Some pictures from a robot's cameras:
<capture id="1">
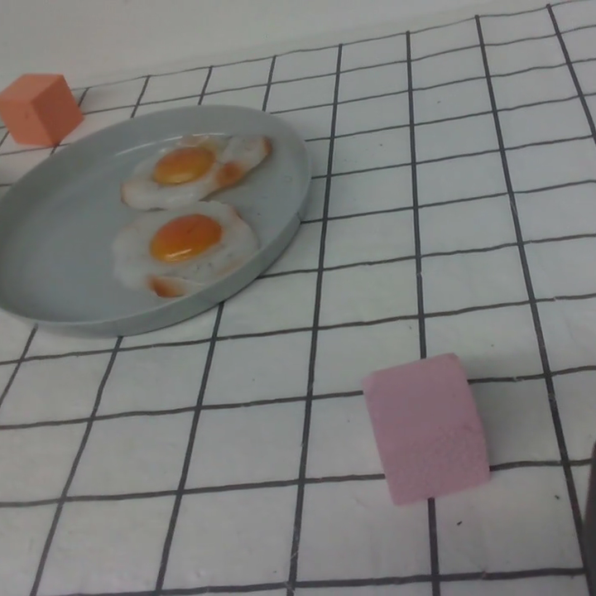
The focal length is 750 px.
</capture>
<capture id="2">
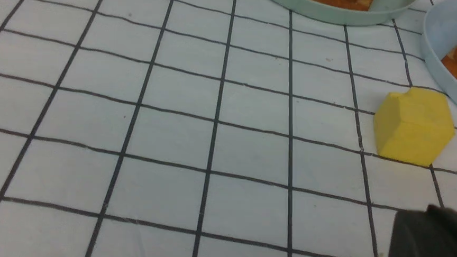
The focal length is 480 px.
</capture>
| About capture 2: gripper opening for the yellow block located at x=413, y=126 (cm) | 5.7 |
